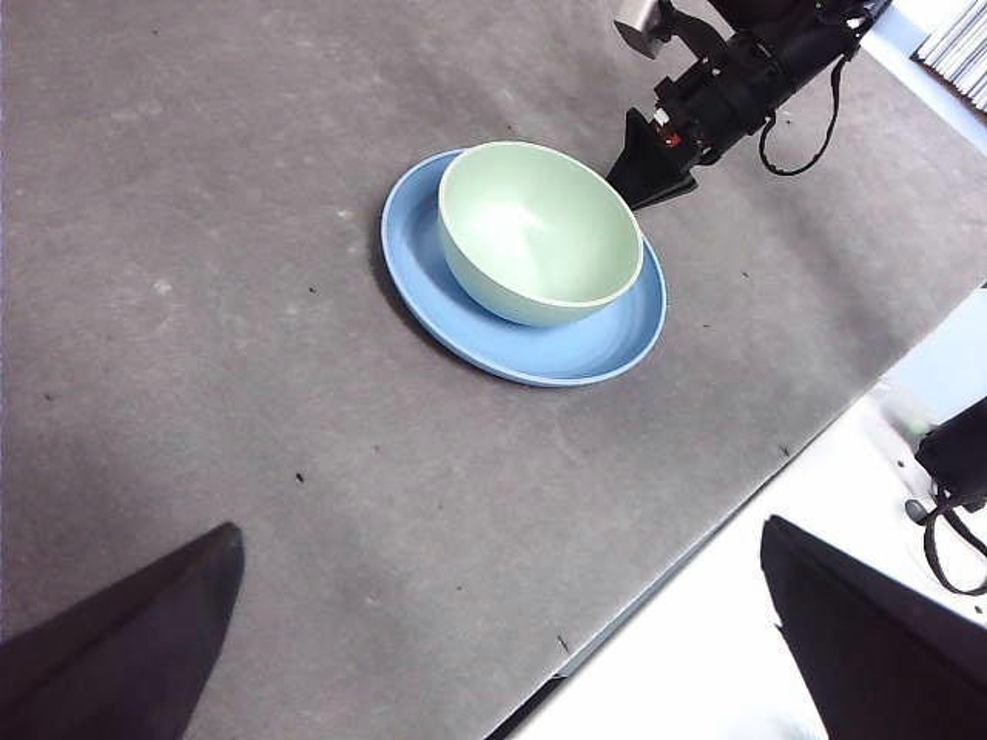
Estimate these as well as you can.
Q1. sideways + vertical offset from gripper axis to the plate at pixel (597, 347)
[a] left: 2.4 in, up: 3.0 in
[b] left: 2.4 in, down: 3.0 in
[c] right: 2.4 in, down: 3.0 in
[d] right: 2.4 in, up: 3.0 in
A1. c

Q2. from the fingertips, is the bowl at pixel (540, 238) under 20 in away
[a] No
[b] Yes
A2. b

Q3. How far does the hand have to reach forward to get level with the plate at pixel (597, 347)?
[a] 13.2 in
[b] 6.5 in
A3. a

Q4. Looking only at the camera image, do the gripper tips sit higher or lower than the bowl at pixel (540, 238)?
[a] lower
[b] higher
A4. a

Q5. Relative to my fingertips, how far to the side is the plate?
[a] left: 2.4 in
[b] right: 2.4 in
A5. b

